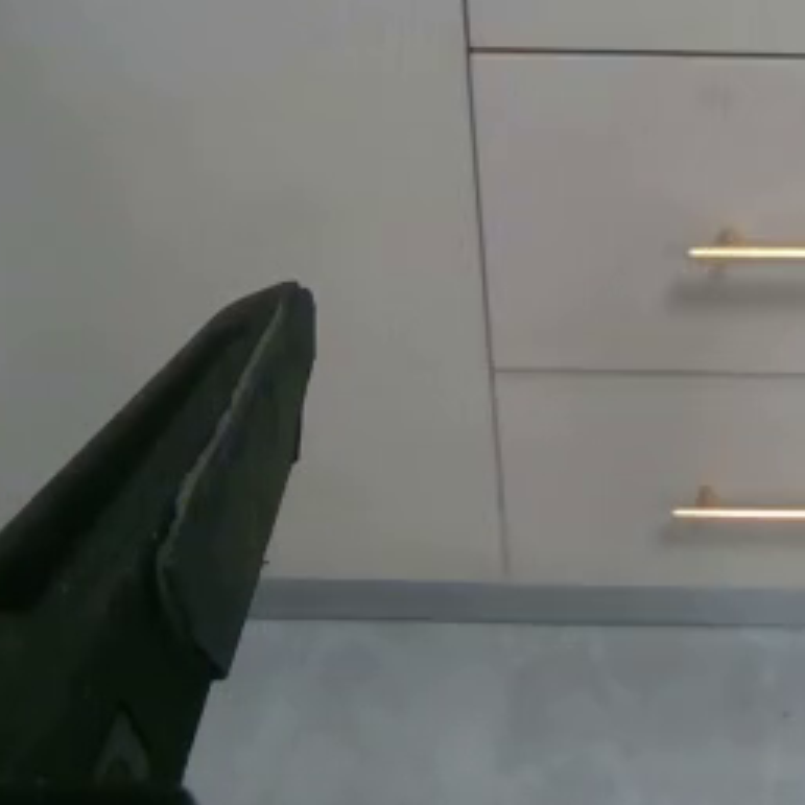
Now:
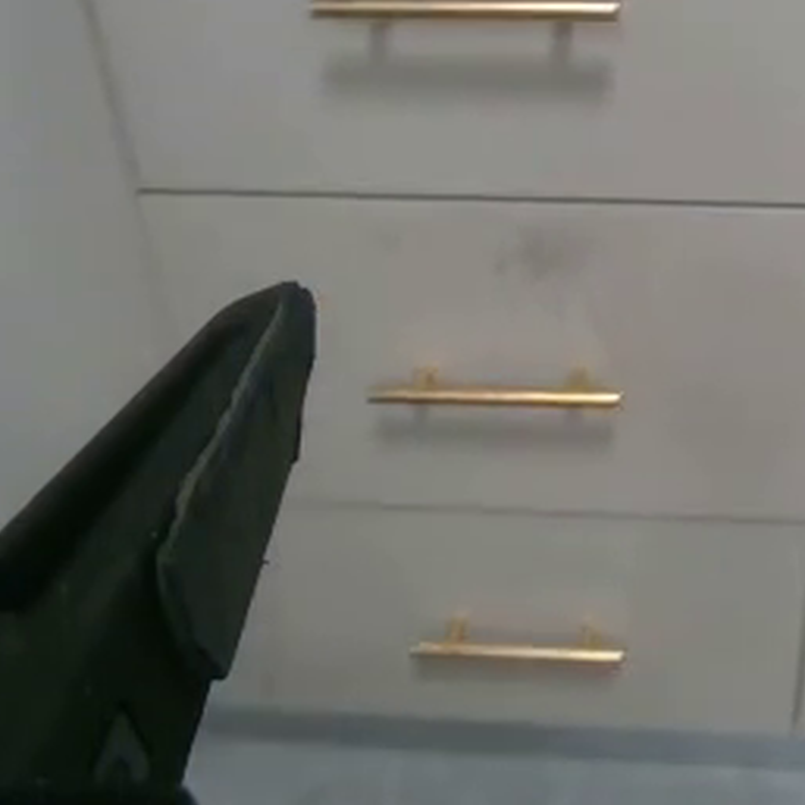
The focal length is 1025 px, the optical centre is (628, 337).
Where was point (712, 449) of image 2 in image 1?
out of view
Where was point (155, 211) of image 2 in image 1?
[484, 70]
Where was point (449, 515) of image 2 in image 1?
[724, 380]
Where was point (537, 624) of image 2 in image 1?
[788, 488]
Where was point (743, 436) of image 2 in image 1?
out of view
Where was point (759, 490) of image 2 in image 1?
out of view
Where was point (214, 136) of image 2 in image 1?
out of view
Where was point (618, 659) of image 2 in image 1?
out of view
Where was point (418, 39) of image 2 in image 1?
out of view
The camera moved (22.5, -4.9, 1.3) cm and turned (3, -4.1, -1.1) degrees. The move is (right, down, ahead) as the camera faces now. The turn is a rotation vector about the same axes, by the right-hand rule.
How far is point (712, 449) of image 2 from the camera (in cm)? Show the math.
Same point in image 1: out of view, so can't triangulate
Depth ≈ 61.0 cm
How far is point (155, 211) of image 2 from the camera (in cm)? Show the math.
Same point in image 1: (484, 70)
Lens distortion: small
Without the rotation = (484, 70) rotated by (-3, 4.1, 1.1) degrees = (564, 126)
Shift in x = 564 - 155 = 409 px
Pixels from centre = 564 - 628 = -64 px
Depth = (focal length · move right - pixels from centre · move ahead) / shift = (1025 · 22.5 - (-64) · 1.3) / 409 = (23062.5 - (-83.2)) / 409 = 23145.7 / 409 = 56.6 cm
